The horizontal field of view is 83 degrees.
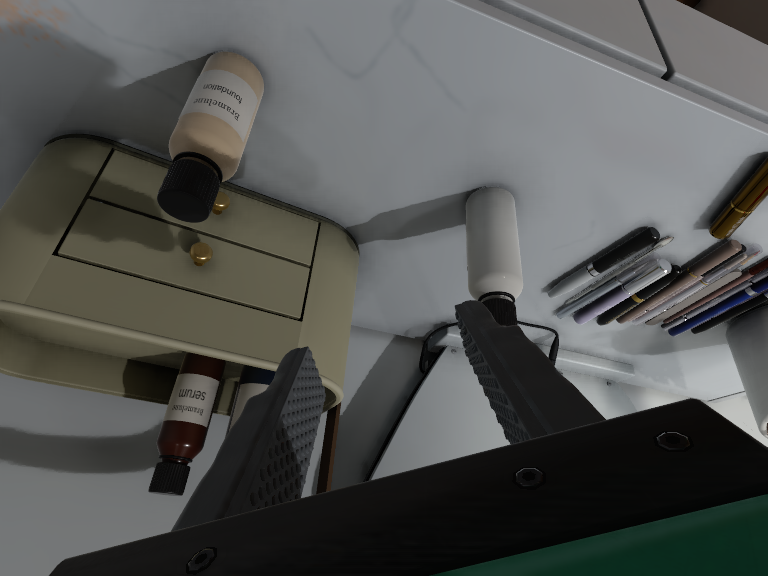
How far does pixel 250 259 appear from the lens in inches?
12.32

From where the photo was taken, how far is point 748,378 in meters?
0.42

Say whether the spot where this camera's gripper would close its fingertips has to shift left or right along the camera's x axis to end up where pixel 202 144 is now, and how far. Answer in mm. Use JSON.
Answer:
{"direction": "left", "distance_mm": 89}

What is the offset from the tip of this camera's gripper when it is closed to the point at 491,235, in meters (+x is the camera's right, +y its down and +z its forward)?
(0.071, -0.062, 0.111)

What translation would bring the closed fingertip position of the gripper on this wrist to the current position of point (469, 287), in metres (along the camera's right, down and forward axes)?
(0.056, -0.027, 0.110)

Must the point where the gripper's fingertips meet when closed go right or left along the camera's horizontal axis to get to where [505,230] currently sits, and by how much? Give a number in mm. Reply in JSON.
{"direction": "right", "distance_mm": 81}

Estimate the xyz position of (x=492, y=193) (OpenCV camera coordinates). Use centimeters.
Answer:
(7.8, -6.8, 31.4)

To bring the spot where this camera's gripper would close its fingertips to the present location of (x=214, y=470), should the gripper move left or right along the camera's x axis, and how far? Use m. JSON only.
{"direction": "left", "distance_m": 0.044}

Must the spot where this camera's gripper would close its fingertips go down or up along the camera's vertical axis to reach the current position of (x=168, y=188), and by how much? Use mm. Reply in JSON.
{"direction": "up", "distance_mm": 71}

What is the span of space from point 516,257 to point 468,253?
3.3 cm

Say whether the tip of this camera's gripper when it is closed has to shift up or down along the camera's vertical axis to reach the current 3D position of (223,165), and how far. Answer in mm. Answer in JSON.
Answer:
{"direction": "up", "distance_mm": 88}

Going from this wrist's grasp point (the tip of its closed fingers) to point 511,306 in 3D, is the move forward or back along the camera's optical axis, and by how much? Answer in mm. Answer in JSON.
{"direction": "forward", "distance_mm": 92}

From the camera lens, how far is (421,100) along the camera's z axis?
10.35 inches

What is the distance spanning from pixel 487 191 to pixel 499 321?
0.10 metres

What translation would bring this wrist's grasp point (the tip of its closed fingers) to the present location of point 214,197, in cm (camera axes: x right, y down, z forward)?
(-8.5, -7.1, 2.9)

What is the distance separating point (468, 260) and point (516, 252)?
3.2 cm

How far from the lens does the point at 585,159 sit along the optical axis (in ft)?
0.96

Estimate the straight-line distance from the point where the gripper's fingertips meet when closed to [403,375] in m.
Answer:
0.37

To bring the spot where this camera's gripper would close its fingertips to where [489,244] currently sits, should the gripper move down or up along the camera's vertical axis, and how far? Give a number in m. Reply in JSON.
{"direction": "up", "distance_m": 0.056}

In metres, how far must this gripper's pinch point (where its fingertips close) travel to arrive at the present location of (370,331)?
0.37
